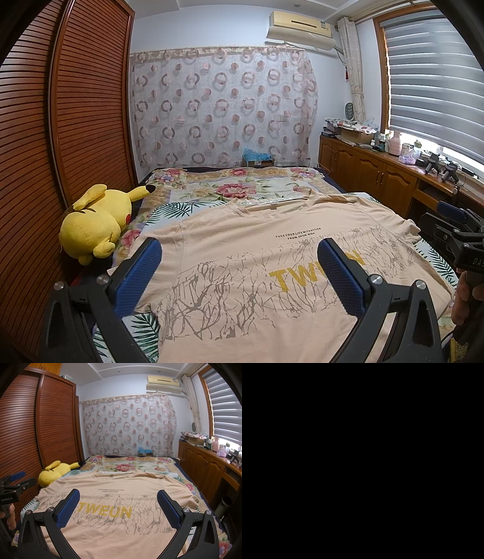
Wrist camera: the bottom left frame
Depth-wise, how much farther is the spot at pixel (184, 418) than the bed @ (152, 463) in inches?

My estimate is 14.2in.

Estimate the distance that separates the bed @ (152, 463) and the spot at pixel (77, 513). In inches, please.

The distance is about 48.3in.

Compare the depth of the spot at pixel (103, 465) and the spot at pixel (65, 438); which is closer to the camera?

The spot at pixel (65, 438) is closer.

